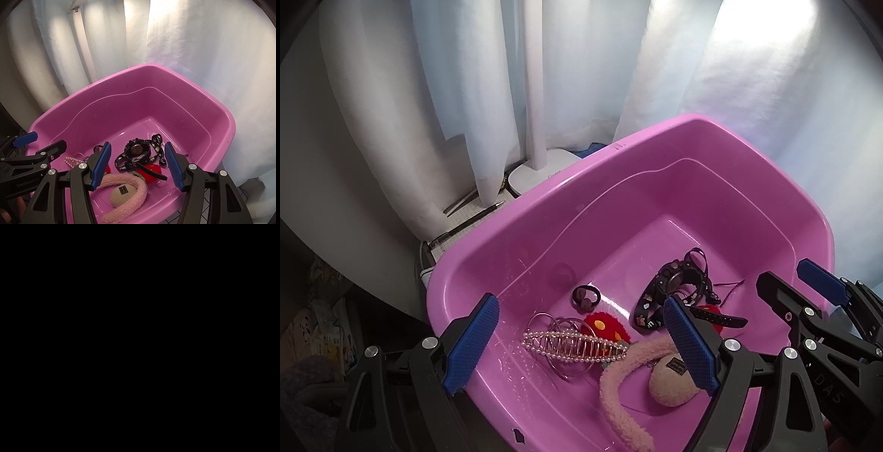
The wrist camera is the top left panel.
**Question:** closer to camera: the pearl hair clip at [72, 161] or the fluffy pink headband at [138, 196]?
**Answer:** The fluffy pink headband

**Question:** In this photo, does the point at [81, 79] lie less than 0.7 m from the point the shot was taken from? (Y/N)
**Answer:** Y

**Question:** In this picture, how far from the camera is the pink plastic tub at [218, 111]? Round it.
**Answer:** About 16 cm

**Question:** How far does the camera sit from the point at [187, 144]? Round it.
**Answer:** About 27 cm

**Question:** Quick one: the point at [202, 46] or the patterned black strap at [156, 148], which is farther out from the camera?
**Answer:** The patterned black strap at [156, 148]

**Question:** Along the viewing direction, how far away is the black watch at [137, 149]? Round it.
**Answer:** About 27 cm

